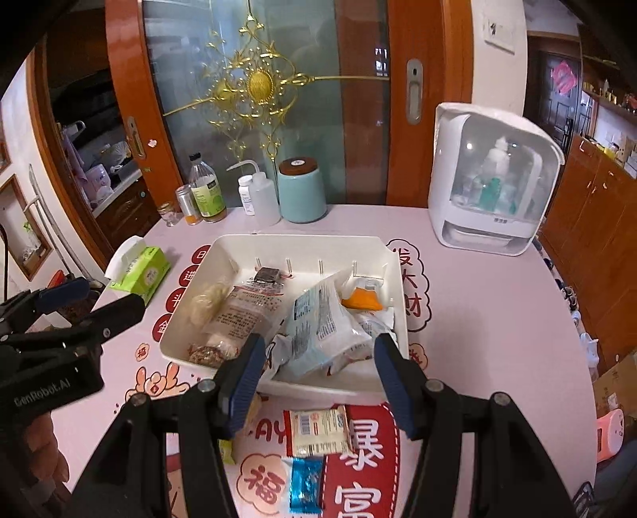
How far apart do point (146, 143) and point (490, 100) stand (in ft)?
3.102

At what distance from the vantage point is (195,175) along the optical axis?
0.525m

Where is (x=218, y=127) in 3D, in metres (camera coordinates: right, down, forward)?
(-0.270, -0.394, 0.525)

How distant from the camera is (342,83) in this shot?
426 mm

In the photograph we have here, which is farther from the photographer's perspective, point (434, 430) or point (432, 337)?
point (432, 337)

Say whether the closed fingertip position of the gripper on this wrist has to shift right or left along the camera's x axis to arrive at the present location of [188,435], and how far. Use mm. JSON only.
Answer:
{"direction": "left", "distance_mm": 40}

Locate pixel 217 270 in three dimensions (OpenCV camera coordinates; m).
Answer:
(-0.184, -0.007, 0.414)

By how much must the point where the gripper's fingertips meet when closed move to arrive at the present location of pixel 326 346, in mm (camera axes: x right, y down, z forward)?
(6, 43, 132)

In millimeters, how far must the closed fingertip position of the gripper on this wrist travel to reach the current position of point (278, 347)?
176

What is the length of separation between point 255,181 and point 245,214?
0.476 ft

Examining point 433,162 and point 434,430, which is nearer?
point 434,430

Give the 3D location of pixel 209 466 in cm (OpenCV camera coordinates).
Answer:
(-2.9, 5.0, 4.4)

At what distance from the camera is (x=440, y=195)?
1.385 feet

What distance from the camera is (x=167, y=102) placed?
17.57 inches

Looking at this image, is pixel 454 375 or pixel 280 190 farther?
pixel 280 190

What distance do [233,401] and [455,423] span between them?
7.4 cm

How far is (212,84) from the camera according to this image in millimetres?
429

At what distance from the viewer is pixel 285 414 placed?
0.916ft

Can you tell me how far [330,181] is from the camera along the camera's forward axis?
2.063 feet

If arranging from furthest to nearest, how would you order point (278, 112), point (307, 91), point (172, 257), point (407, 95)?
point (172, 257) > point (278, 112) > point (307, 91) > point (407, 95)

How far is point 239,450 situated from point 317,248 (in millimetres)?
338

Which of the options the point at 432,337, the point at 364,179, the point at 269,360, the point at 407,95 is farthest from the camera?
the point at 364,179

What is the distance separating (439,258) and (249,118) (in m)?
0.556

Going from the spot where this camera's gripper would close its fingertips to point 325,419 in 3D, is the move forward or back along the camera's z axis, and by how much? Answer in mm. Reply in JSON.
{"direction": "forward", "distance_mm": 137}

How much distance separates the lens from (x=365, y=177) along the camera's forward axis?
0.604m

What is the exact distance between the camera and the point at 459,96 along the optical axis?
1.186ft

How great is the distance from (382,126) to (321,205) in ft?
0.814
